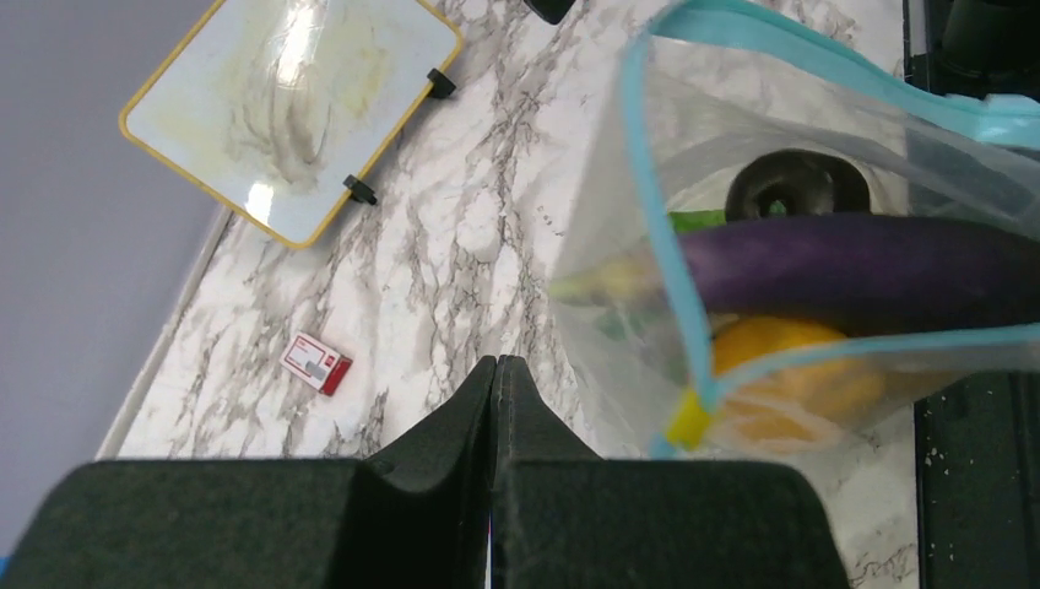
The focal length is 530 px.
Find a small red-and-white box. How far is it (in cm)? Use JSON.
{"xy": [312, 361], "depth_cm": 48.6}
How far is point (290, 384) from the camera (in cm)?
50.5
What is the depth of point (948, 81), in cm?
37.1
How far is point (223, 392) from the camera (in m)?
0.538
